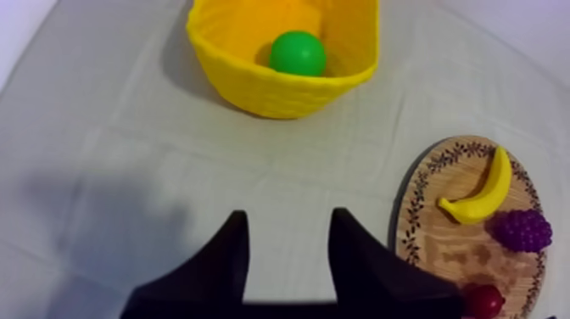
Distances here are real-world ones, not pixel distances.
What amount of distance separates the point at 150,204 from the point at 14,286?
0.21m

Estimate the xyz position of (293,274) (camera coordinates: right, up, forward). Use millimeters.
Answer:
(10, -123, 346)

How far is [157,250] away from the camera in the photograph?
1.062ft

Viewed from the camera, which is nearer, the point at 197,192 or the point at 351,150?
the point at 197,192

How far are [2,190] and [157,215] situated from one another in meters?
0.22

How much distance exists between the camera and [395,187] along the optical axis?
401mm

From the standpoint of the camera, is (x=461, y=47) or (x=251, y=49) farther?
(x=461, y=47)

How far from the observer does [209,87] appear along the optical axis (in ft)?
1.29

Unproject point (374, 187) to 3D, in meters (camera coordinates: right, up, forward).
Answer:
(0.111, -0.031, 0.396)

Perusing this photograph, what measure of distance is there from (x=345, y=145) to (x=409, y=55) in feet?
0.67

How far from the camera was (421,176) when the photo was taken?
39.9 cm

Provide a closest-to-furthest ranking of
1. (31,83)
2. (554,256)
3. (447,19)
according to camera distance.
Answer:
(31,83)
(554,256)
(447,19)

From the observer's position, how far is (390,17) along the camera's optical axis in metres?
0.49

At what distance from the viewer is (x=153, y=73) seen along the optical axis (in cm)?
38.2

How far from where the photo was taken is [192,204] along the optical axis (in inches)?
13.65

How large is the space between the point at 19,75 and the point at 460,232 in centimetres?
66.0

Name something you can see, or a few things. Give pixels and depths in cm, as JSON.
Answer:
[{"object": "yellow plastic basket", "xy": [280, 92], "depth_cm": 30.7}, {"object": "grey-white cloth", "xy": [127, 153], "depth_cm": 34.9}, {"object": "green toy pear", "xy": [297, 53], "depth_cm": 35.2}]

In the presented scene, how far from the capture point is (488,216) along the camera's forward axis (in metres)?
0.42
